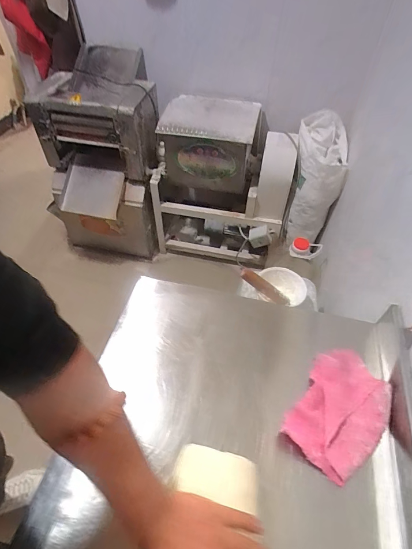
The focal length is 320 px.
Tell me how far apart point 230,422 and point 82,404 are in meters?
0.35

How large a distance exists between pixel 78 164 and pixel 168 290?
1162 mm

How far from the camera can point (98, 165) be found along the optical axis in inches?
62.60

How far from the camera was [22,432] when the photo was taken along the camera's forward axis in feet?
4.01

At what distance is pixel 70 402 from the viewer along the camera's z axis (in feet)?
1.13

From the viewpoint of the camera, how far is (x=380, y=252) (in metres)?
1.45

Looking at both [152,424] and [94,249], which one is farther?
[94,249]

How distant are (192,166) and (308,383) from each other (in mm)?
1170

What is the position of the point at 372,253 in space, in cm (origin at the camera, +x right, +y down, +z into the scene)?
(75.5, -9.6, 145.6)

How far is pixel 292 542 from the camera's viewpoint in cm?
51.2

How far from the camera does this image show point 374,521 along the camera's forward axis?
516mm

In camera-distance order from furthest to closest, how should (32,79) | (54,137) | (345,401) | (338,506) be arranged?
(32,79) → (54,137) → (345,401) → (338,506)

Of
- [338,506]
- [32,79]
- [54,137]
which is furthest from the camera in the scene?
[32,79]

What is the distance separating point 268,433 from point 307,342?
0.21 meters

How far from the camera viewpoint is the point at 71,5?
1.34 metres

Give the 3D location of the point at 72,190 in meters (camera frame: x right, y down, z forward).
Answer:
(-0.673, -0.427, 1.623)

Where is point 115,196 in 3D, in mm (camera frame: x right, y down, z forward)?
(-451, -388, 1593)

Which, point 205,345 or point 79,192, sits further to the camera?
point 79,192

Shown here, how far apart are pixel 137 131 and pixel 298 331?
3.736ft

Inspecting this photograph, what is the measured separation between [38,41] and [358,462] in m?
1.93

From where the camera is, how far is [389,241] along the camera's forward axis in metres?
1.43

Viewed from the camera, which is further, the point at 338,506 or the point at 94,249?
the point at 94,249

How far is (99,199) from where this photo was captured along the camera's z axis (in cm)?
160.7
